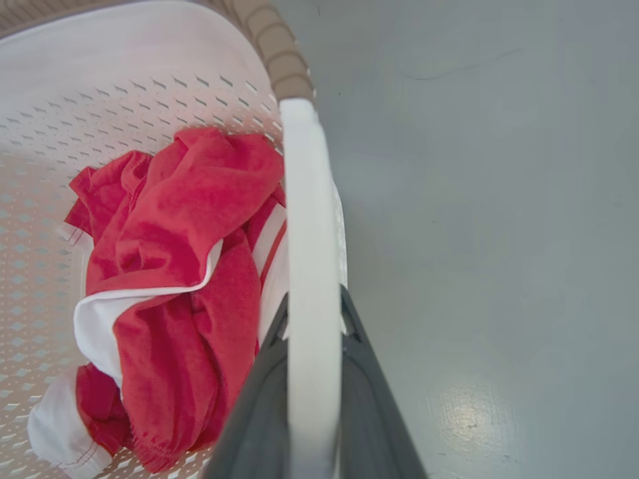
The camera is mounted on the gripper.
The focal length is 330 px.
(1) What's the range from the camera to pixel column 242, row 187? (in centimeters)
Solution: Close to 14.0 centimeters.
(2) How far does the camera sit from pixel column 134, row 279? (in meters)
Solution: Estimated at 0.133 meters.
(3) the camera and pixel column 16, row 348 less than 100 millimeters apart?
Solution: no
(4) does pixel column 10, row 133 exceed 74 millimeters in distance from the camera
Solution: yes
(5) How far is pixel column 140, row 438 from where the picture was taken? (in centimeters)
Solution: 14.3 centimeters from the camera.
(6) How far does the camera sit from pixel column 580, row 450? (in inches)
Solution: 7.0 inches, roughly.
